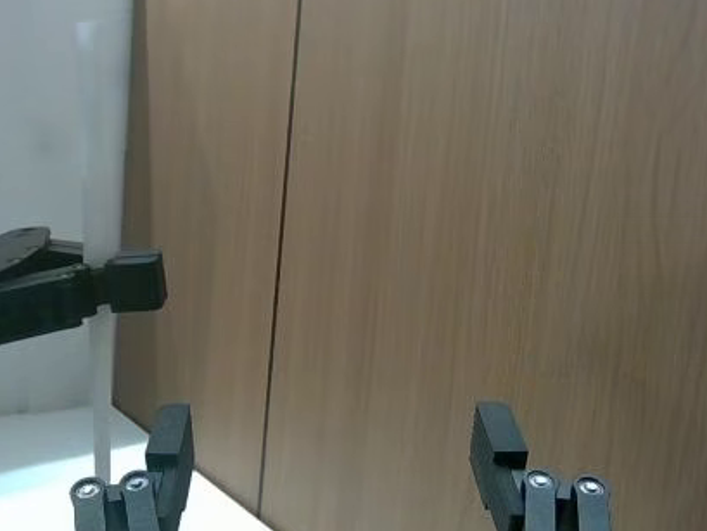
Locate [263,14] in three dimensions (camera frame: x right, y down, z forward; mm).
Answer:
(-85, -236, 635)

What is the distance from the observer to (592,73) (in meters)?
0.399

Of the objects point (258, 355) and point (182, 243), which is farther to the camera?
point (182, 243)

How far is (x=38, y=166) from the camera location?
0.791 meters

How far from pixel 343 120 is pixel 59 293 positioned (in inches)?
14.73

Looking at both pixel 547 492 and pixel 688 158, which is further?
pixel 688 158

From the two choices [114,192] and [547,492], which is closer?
[547,492]

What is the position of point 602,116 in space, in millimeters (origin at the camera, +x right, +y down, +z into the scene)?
(139, -84, 396)

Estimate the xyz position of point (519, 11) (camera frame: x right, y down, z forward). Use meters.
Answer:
(0.103, -0.159, 0.435)

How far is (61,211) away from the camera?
0.820m

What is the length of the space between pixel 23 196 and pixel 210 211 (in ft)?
0.838

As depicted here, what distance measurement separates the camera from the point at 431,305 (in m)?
0.494

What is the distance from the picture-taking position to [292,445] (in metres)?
0.622

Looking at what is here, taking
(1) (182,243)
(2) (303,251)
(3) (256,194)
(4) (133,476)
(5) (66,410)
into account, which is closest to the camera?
(4) (133,476)

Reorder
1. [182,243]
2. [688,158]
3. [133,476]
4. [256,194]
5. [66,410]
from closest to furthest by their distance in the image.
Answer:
[133,476] < [688,158] < [256,194] < [182,243] < [66,410]

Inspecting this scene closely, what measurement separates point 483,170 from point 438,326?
0.113 meters

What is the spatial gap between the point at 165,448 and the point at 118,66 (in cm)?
78.4

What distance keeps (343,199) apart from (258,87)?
0.164 meters

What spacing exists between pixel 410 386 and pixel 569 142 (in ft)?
0.685

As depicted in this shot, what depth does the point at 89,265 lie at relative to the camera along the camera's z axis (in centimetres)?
23.7

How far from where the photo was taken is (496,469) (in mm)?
156

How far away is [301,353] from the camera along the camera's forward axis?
0.610m

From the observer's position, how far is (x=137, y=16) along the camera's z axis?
83.2 centimetres
